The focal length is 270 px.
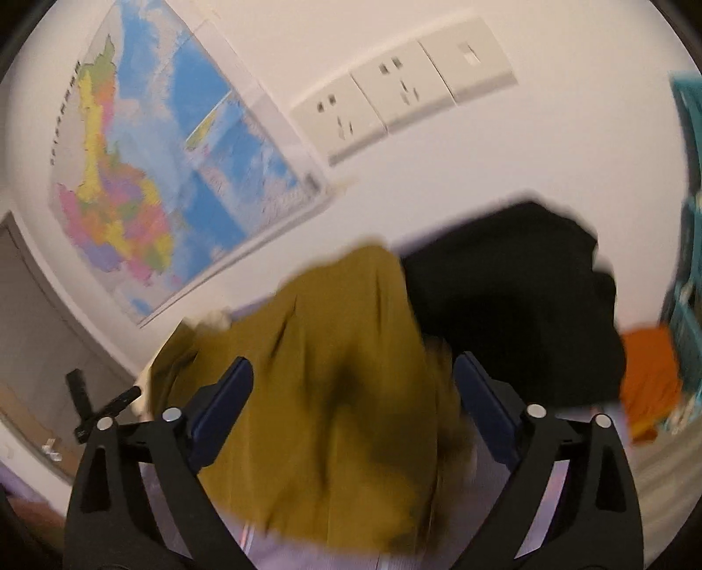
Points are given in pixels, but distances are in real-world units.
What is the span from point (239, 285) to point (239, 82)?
0.348 m

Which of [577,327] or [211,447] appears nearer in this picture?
[211,447]

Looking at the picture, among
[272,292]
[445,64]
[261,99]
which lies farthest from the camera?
[272,292]

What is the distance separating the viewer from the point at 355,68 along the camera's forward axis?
0.219m

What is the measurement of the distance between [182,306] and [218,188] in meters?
0.383

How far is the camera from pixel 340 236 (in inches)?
14.36

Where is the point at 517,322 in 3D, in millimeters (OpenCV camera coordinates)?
(125, 29, 176)

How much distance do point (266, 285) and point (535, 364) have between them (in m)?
0.418

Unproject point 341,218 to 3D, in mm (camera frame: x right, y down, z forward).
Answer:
(-14, -86, 346)

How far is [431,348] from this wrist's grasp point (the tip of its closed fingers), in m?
0.097

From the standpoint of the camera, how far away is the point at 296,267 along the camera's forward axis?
1.371ft

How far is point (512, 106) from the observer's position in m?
0.206

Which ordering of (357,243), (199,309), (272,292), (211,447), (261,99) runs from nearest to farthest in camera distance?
(211,447) < (261,99) < (357,243) < (272,292) < (199,309)

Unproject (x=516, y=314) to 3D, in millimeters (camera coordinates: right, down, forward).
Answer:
(126, 23, 179)

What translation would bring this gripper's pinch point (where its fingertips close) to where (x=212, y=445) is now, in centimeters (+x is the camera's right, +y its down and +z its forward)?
(-4.7, 1.6, -6.0)

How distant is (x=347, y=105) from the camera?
24.9cm

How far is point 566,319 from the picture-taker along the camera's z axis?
152 millimetres

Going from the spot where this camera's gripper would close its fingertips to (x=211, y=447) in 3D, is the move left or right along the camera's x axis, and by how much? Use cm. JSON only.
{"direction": "left", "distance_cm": 4.7}

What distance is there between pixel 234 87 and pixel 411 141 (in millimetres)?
227

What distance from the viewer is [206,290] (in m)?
0.508

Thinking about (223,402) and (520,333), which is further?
(520,333)

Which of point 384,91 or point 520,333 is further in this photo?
point 384,91

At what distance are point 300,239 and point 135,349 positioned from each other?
1213 millimetres

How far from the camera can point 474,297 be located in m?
0.205

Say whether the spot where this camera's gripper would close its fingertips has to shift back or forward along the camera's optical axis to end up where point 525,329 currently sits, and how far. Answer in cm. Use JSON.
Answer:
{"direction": "forward", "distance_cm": 4.0}

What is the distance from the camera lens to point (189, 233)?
41.4cm

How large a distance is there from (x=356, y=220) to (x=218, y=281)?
1.017ft
